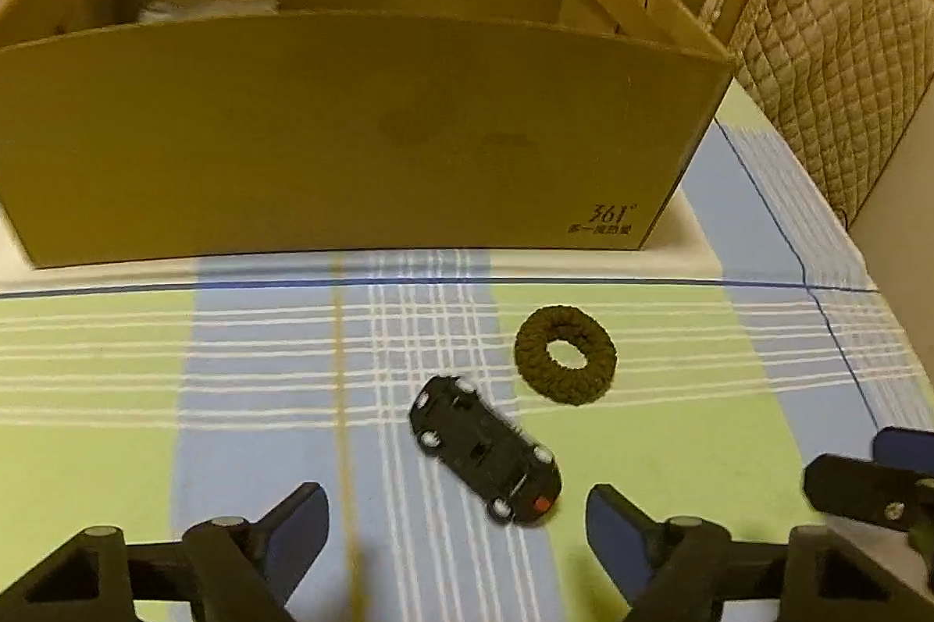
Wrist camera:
Q: Q: distance between the checked tablecloth seen at (48,404) and the big cardboard box seen at (337,131)?
1. 0.334 m
2. 0.173 m
3. 0.646 m
4. 0.089 m
A: 2
Q: Work out how far the checked tablecloth seen at (48,404) is from the camera's viewpoint.
1. 0.110 m
2. 0.209 m
A: 2
Q: How long would the black toy car seen at (485,461) be if I held it up to a ruler?
1. 0.068 m
2. 0.035 m
A: 1
